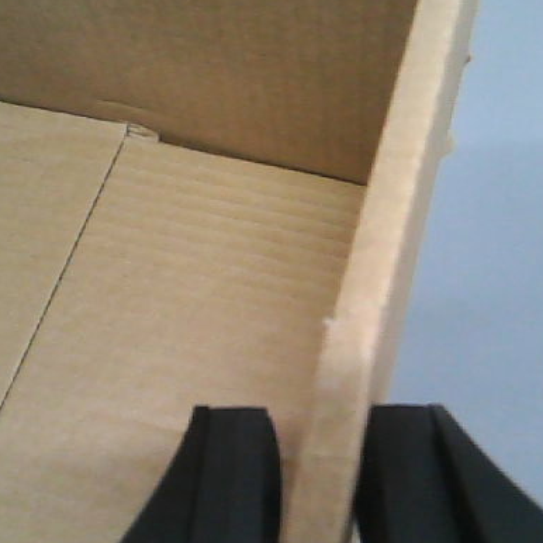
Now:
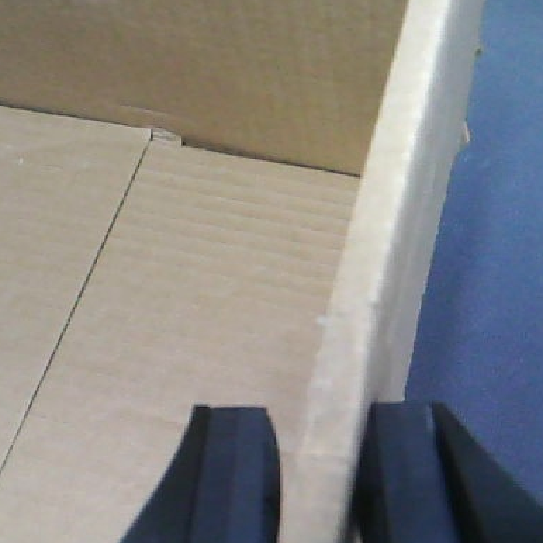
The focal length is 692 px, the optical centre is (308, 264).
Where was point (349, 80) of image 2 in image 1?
[334, 86]
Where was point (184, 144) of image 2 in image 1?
[161, 141]
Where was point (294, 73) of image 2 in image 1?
[276, 75]
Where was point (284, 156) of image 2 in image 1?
[261, 159]
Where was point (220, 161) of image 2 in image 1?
[192, 160]
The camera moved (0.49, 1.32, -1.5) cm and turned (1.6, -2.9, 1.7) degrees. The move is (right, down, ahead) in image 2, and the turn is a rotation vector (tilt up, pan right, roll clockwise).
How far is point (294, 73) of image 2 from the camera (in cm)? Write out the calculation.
Match in image 1: (276, 75)
Lens distortion: small
Without the rotation = (276, 75) rotated by (-1.6, 2.9, -1.7) degrees = (306, 96)
Parallax in y = 96 - 73 = 23 px
Pixels from centre = 96 - 264 = -168 px
Depth = (focal length * move down - pixels from centre * move ahead) / parallax = (692 * 1.32 - (-168) * (-1.5)) / 23 = (913.44 - 252) / 23 = 661.44 / 23 = 28.8 cm
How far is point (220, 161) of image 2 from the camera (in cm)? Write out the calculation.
Match in image 1: (192, 160)
Lens distortion: small
Without the rotation = (192, 160) rotated by (-1.6, 2.9, -1.7) degrees = (225, 183)
Parallax in y = 183 - 161 = 22 px
Pixels from centre = 183 - 264 = -81 px
Depth = (focal length * move down - pixels from centre * move ahead) / parallax = (692 * 1.32 - (-81) * (-1.5)) / 22 = (913.44 - 121.5) / 22 = 791.94 / 22 = 36.0 cm
